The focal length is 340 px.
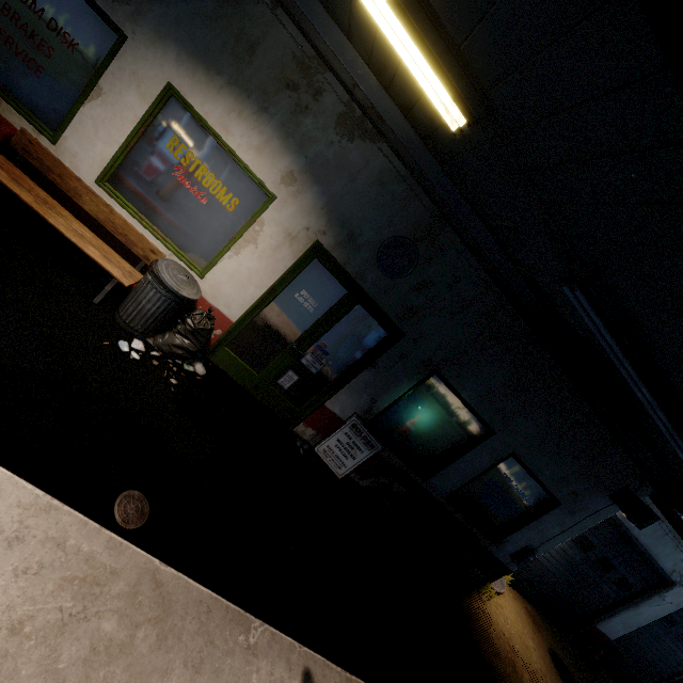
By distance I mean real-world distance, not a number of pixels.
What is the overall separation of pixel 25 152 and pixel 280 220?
3107 mm

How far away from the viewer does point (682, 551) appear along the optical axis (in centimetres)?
848

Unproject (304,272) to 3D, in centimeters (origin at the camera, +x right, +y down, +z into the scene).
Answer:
(-54, -101, 500)

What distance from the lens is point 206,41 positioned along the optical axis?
3.91 metres

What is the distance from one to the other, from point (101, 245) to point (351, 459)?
471 cm

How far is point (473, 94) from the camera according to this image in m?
2.42

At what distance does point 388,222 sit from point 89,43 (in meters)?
4.06

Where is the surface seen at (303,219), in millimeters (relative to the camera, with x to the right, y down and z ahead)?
(-514, -1659, 4637)

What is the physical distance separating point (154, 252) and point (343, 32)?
3460 millimetres

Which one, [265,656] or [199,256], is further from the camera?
[199,256]

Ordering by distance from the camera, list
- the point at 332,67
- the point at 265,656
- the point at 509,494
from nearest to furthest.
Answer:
the point at 265,656, the point at 332,67, the point at 509,494

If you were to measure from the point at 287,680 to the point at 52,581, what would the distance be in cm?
203

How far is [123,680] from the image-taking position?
2.11m

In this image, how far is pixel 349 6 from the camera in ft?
10.4

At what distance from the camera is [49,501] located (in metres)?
2.44

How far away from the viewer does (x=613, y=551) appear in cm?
871

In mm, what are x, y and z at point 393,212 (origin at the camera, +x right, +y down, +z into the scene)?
(701, -1742, 4625)

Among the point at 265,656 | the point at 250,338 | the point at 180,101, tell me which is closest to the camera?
the point at 265,656

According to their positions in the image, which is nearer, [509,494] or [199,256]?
[199,256]

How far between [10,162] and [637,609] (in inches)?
641

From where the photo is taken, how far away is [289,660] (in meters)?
2.99

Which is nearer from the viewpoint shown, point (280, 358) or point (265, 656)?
point (265, 656)

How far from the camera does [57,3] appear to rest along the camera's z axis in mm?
3809
